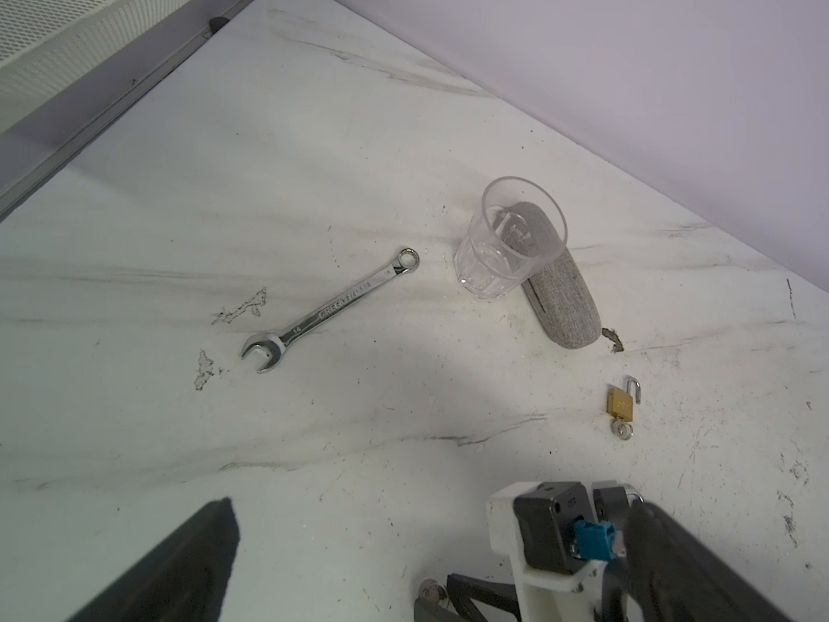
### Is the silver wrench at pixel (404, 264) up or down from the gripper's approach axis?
down

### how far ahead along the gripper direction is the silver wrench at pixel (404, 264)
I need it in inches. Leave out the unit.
11.8

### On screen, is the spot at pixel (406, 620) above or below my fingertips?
below

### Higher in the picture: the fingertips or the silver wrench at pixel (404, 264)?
the silver wrench at pixel (404, 264)

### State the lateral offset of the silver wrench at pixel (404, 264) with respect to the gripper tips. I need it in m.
0.026 to the left

